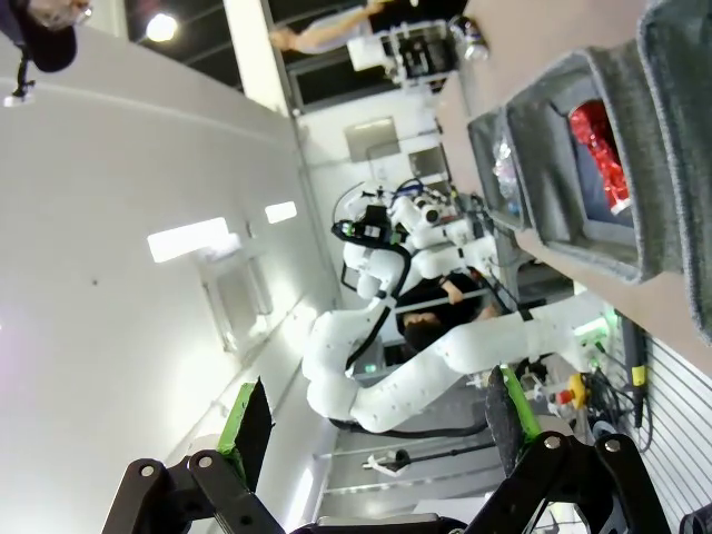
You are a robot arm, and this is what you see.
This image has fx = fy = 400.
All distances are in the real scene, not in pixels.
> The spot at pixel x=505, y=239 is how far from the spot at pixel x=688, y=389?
Approx. 4.7 ft.
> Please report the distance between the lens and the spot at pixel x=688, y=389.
Approx. 1.6 ft.
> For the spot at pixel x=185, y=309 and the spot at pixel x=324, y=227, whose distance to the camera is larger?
The spot at pixel x=324, y=227.
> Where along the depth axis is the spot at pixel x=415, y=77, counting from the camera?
Approx. 16.5 ft.
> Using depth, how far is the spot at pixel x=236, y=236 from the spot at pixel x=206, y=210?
Approx. 1.6 ft.
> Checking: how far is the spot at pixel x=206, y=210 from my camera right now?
Approx. 10.4 ft.
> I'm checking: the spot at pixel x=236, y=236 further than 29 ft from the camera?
No.
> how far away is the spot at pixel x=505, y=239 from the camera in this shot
Approx. 6.1 ft.
